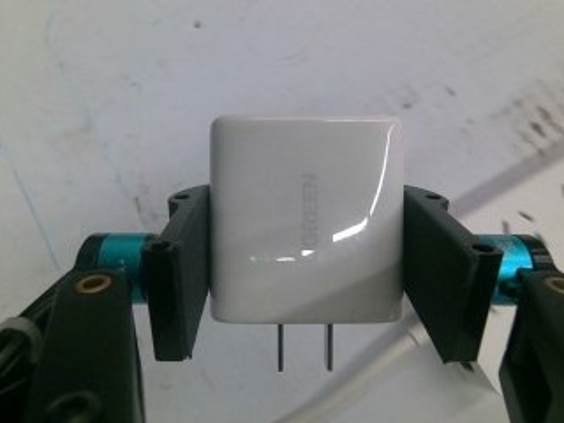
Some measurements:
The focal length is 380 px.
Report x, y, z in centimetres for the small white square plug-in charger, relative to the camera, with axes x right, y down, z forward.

(0.9, -0.9, 9.5)

